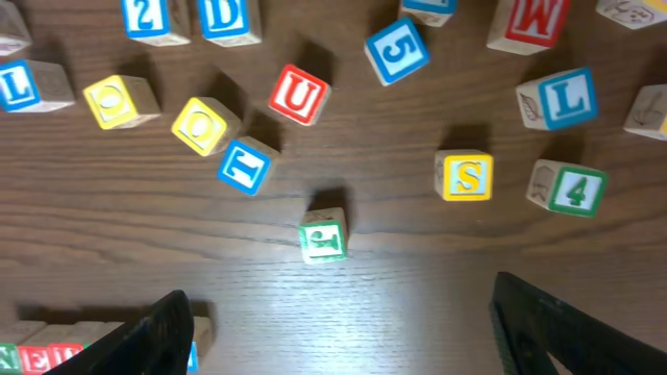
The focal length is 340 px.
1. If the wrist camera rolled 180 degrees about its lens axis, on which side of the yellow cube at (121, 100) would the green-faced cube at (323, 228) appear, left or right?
left
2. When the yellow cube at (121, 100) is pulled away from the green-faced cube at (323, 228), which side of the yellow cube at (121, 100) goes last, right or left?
right
